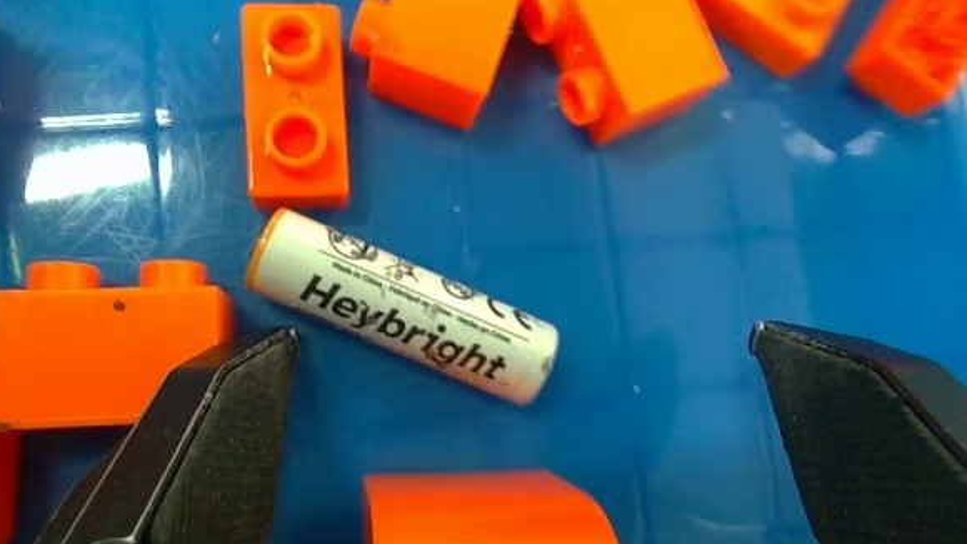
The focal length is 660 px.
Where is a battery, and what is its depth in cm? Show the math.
Location: (317, 271)
Endpoints: (257, 244), (551, 371)
Size in the image = √((551 - 257)² + (371 - 244)²) = 320 px
Real size ≈ 5.0 cm
Distance = focal length · real size / size in the image = 660 · 5.0 / 320 = 10.3 cm
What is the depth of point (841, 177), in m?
0.131
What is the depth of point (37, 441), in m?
0.099
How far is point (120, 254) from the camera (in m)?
0.107
